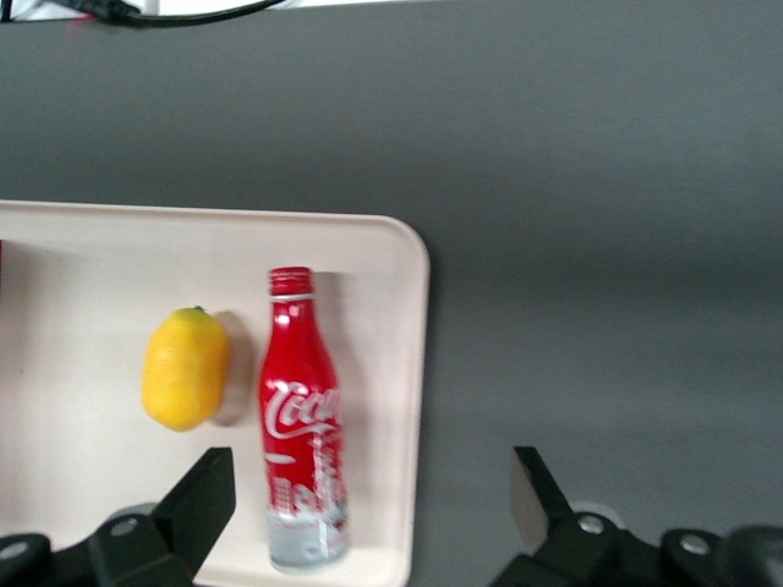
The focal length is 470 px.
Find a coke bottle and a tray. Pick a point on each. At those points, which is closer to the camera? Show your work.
Coke bottle: at (302, 415), depth ≈ 28.8 cm
Tray: at (74, 262), depth ≈ 35.6 cm
Compare the depths: 28.8 < 35.6
Answer: coke bottle
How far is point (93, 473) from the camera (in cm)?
35.4
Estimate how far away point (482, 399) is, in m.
0.32
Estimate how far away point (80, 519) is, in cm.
35.4
